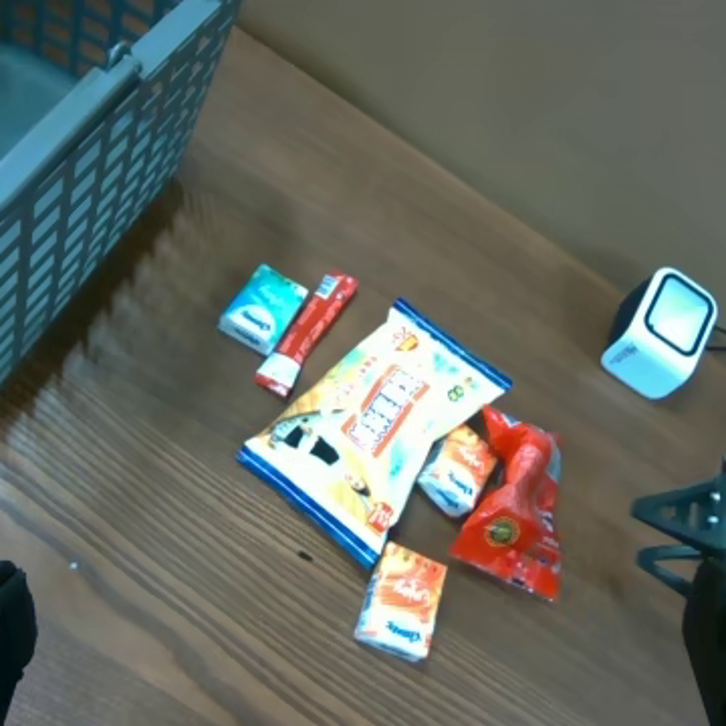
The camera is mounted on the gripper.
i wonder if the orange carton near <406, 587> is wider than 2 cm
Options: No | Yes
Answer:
Yes
